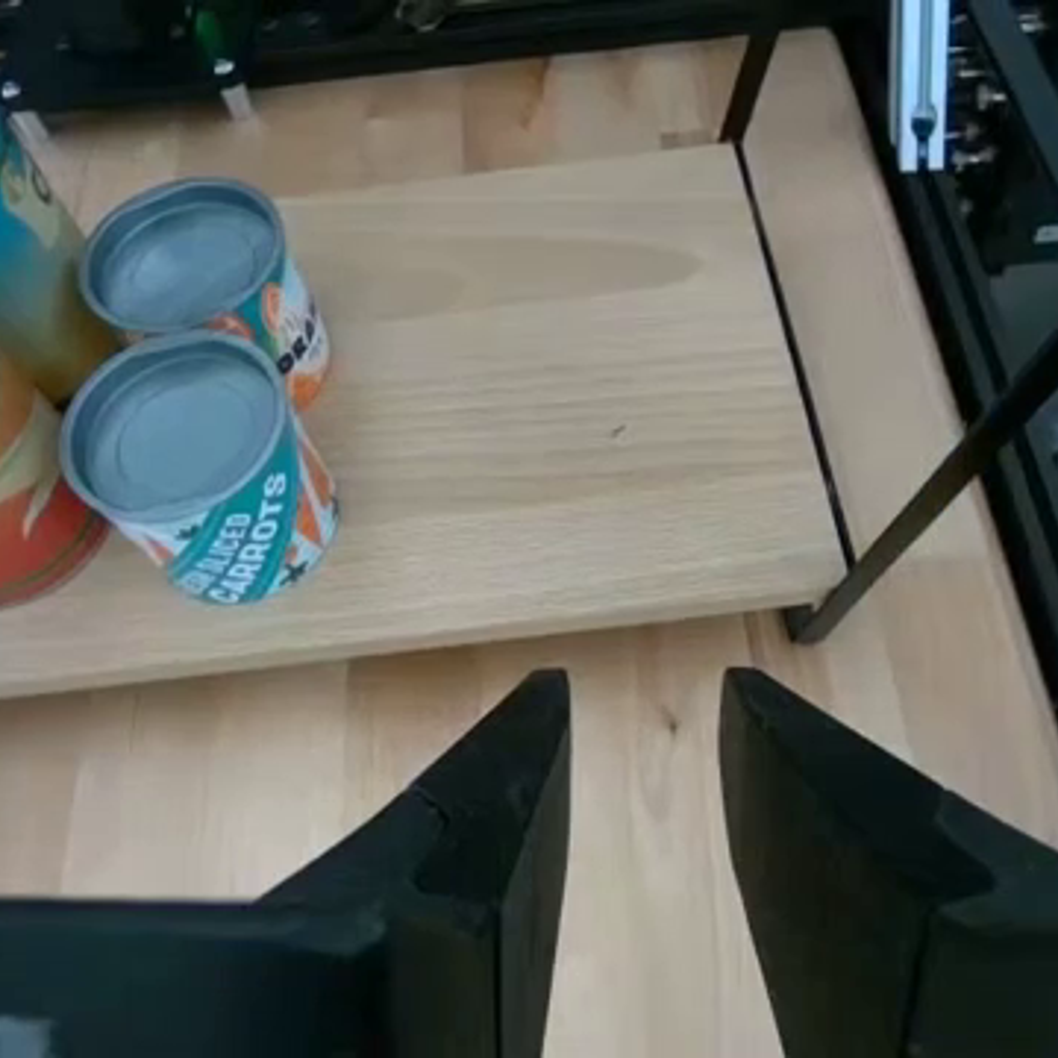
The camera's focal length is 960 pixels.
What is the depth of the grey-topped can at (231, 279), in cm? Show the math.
Actual size ~ 7.3 cm
Edge pixels: (98, 227), (319, 314)
Size in the image = sqrt((319 - 98)**2 + (314 - 227)**2) = 238 px
Distance = focal length * actual size / size in the image = 960 * 7.3 / 238 = 29.4 cm
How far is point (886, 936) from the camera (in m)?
0.064
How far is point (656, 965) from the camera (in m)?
0.289
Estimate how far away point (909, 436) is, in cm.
37.0
